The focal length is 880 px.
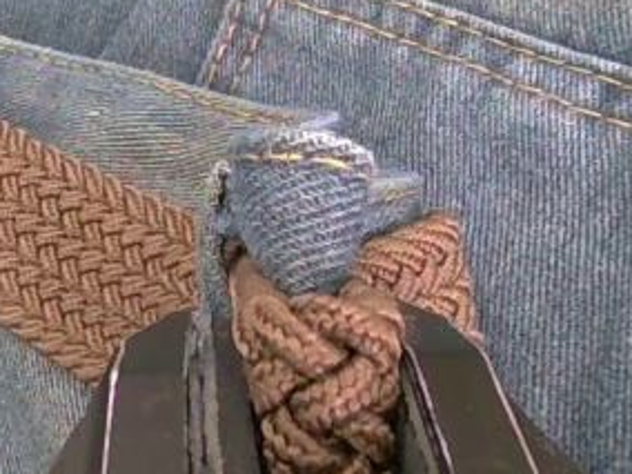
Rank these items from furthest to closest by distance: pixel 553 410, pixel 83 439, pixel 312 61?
1. pixel 312 61
2. pixel 553 410
3. pixel 83 439

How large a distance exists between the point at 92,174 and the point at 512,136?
0.058 m

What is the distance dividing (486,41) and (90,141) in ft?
0.206

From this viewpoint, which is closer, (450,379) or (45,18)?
(450,379)

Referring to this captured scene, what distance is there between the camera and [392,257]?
0.099m

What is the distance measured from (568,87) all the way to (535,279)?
26 mm

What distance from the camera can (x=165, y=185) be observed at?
0.431 ft

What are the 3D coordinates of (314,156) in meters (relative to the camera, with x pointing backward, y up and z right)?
(-0.084, 0.008, 0.000)

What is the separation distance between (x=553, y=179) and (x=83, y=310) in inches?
2.42

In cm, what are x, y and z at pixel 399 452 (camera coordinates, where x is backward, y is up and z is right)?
(-7.3, -1.8, 0.7)

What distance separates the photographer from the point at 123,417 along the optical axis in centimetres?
6.8

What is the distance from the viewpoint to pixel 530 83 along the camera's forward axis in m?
0.118

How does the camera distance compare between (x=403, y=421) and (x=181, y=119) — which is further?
(x=181, y=119)

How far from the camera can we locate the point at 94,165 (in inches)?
5.41

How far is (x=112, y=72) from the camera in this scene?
0.147 metres

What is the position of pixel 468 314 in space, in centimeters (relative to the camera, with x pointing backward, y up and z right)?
(-10.5, -0.9, 1.8)

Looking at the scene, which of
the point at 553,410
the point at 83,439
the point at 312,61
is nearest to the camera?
the point at 83,439

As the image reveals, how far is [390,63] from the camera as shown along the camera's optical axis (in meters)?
0.129

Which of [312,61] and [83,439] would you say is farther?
[312,61]

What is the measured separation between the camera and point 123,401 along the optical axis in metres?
0.069

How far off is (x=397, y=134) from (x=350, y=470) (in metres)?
0.062

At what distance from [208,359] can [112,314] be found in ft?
0.116

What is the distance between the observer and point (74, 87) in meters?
0.147
